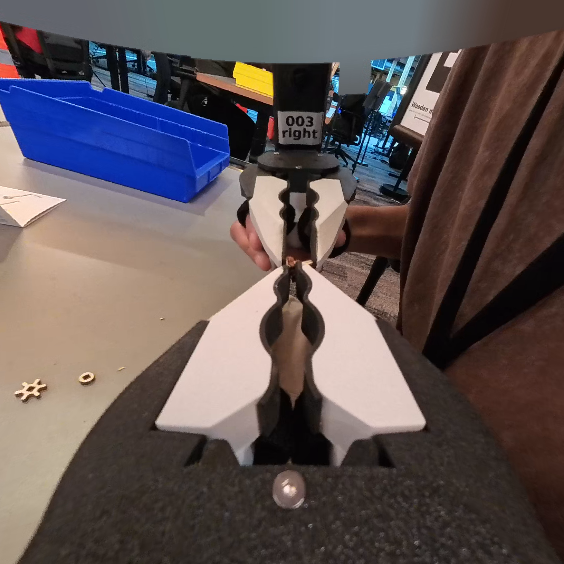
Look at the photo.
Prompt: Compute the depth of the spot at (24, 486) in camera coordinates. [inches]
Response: Maybe 6.0 in.

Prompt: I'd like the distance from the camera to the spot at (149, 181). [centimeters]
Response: Its depth is about 47.7 cm.

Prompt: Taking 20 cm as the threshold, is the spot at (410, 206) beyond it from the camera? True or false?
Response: True

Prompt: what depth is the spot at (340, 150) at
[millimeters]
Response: That's 4372 mm.

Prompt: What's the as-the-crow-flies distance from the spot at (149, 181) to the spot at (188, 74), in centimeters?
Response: It's about 176.6 cm.

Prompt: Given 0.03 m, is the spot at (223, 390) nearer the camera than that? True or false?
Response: False

